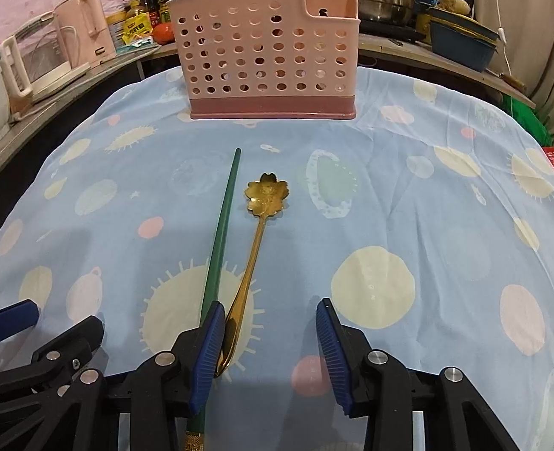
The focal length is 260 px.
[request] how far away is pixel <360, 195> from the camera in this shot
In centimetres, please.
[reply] 17.3 centimetres.
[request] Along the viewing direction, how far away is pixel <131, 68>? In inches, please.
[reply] 20.2 inches.
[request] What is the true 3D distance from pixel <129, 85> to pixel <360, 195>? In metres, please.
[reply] 0.471 metres.
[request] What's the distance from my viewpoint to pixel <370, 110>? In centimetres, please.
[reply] 26.3 centimetres.
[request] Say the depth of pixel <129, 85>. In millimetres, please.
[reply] 394 millimetres.
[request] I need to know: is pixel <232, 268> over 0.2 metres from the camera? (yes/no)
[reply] No.
